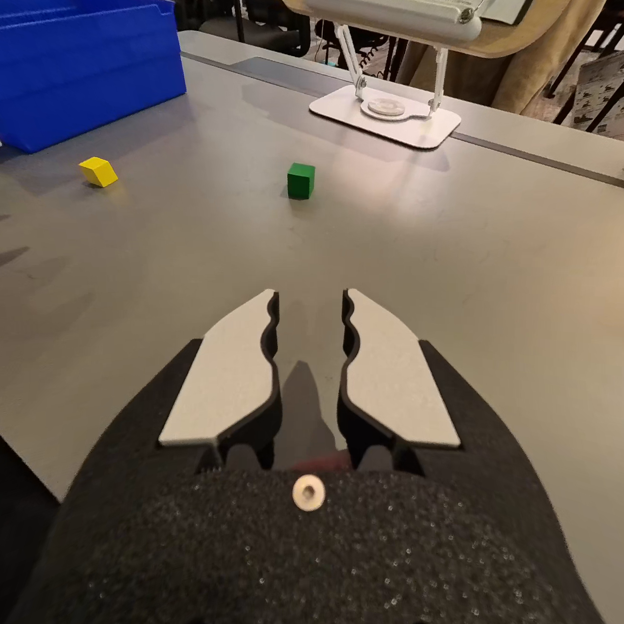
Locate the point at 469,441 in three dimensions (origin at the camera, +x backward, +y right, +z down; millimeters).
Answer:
(-62, 37, 31)

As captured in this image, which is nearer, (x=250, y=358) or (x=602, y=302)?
(x=250, y=358)

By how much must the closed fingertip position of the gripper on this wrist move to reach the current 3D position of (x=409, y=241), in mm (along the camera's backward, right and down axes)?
(-123, 99, -62)

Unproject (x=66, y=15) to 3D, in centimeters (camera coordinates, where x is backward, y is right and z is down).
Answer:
(-42.0, -39.4, -47.6)

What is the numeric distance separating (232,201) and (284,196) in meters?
0.06

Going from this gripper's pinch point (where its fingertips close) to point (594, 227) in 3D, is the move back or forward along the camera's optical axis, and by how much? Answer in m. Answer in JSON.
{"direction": "forward", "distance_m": 0.153}

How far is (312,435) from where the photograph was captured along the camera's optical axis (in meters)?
0.16

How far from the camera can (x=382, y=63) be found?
227.2 centimetres

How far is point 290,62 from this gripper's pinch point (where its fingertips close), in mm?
699

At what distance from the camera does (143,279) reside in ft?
0.72

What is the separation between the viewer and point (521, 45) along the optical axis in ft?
0.86

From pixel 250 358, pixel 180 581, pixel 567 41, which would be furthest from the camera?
pixel 567 41

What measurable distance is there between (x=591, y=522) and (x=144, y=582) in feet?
0.71

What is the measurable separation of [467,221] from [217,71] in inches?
22.51

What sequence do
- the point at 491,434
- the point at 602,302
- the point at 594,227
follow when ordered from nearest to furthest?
1. the point at 491,434
2. the point at 602,302
3. the point at 594,227

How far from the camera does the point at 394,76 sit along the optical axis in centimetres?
200.9

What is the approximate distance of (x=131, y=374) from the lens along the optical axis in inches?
6.86

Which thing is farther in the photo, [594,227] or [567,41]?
[567,41]

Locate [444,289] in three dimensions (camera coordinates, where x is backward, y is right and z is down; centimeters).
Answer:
(-23.1, 11.7, -2.0)

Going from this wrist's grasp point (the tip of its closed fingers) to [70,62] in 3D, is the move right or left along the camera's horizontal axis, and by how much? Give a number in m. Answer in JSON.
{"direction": "left", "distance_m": 0.282}

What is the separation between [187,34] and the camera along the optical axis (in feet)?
2.19

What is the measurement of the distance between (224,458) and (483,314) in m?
0.23

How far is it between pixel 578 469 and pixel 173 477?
0.22m

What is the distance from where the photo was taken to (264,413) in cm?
6.8

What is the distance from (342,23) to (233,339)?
17.60 inches

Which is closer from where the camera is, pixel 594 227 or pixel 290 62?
pixel 594 227

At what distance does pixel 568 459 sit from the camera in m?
0.16
